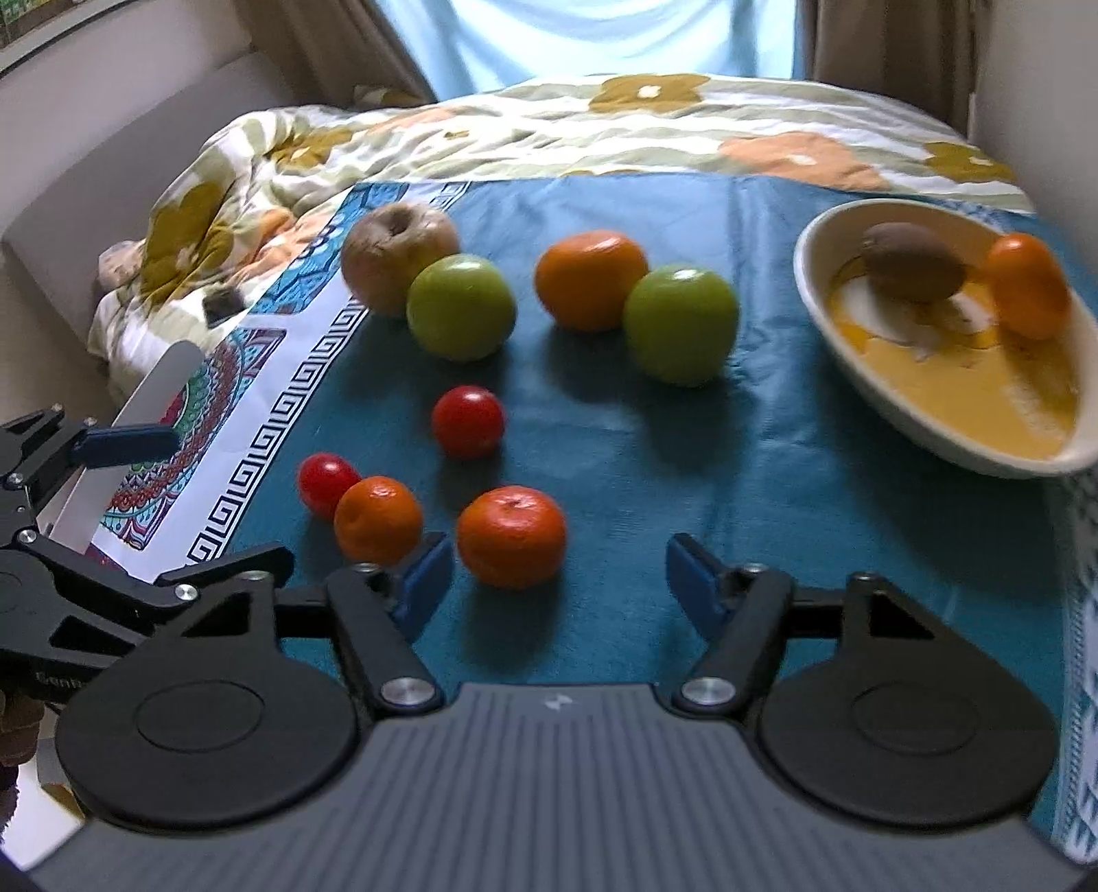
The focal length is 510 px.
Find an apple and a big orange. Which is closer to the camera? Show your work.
Apple: at (680, 320), depth ≈ 20.4 cm
Big orange: at (512, 534), depth ≈ 16.3 cm
Comparison: 16.3 < 20.4
Answer: big orange
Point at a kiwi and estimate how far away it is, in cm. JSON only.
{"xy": [909, 264], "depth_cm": 21.3}
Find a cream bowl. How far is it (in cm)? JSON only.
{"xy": [829, 243], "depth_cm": 24.3}
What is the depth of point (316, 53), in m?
1.286
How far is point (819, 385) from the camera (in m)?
0.212
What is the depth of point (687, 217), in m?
0.322
